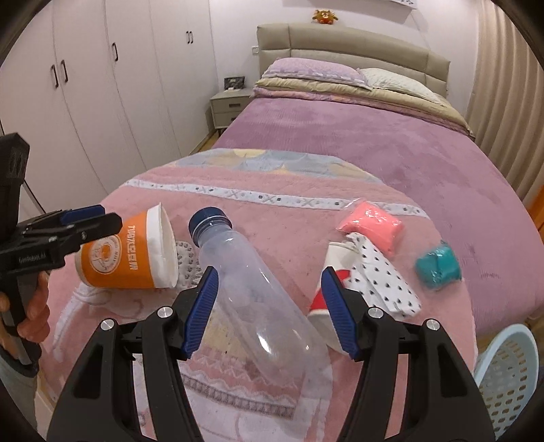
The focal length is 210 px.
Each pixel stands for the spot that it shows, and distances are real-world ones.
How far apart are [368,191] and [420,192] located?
1.482 ft

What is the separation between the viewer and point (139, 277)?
153 mm

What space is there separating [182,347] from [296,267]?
0.144 metres

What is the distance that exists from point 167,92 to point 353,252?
1678 mm

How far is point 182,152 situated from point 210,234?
1.722 meters

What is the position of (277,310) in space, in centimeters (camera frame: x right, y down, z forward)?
(0.4, 5.7, 12.7)

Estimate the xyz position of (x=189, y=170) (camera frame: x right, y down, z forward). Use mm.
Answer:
(-131, -81, 307)

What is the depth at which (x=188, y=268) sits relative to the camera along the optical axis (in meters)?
0.199

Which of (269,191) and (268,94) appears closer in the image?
(269,191)

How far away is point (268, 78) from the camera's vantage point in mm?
1203

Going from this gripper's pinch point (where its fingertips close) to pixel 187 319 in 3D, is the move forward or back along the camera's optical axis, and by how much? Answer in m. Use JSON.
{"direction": "back", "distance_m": 0.058}

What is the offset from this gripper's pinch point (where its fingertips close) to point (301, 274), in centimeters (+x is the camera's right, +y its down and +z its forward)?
(2.6, 1.2, 5.9)

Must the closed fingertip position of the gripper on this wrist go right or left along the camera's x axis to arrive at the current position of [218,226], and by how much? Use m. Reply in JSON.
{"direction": "left", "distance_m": 0.045}

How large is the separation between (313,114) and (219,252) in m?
1.039

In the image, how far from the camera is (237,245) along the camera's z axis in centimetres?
15.4

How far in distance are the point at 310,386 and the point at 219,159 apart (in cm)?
32.6

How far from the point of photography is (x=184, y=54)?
122.0cm

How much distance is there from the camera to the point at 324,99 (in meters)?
1.159

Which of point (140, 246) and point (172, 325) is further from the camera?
point (140, 246)

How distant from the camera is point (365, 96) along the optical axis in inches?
43.45

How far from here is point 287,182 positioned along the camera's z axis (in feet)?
0.887

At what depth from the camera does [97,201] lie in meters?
0.832

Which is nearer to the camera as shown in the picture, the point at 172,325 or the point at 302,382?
the point at 172,325

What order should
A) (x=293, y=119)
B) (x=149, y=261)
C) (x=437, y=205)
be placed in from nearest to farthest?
(x=149, y=261), (x=437, y=205), (x=293, y=119)

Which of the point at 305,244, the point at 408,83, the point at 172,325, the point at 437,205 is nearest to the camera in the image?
the point at 172,325

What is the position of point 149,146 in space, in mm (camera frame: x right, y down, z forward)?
(-839, -515, 1186)

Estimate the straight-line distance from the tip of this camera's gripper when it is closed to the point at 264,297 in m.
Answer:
0.015
